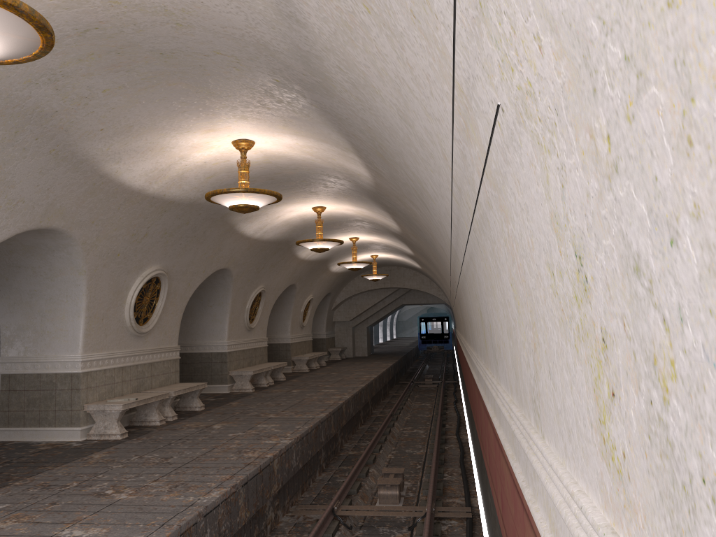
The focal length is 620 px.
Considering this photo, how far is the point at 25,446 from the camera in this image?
8.60 meters

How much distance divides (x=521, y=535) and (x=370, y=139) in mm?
4016

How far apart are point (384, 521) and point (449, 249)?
14.0 ft

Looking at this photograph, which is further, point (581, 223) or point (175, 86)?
point (175, 86)

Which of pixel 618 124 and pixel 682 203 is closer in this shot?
pixel 682 203

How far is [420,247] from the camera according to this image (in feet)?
44.4

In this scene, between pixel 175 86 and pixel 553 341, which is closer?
pixel 553 341

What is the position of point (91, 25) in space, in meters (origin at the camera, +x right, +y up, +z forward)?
(-2.13, 1.94, 4.96)

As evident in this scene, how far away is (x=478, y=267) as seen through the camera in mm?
3361

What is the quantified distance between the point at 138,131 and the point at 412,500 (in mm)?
6533

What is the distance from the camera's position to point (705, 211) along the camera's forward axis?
484 mm

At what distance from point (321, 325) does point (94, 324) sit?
17747 millimetres

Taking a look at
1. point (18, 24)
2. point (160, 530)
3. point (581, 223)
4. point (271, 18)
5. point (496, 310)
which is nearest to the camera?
point (581, 223)

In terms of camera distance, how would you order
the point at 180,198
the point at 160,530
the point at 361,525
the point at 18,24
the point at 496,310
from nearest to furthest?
the point at 496,310 < the point at 18,24 < the point at 160,530 < the point at 361,525 < the point at 180,198

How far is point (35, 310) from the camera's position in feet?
30.0

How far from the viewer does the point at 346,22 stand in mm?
3049

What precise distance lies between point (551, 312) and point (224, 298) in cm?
1397

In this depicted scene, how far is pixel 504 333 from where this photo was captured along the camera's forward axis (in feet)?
8.41

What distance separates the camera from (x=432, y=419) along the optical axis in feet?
55.5

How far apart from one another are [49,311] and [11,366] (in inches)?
39.9

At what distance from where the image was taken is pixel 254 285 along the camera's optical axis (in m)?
16.0

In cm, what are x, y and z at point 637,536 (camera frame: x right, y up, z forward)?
(38, -37, 85)

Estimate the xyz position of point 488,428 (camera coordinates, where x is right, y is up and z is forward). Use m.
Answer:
(0.99, -1.21, 4.69)
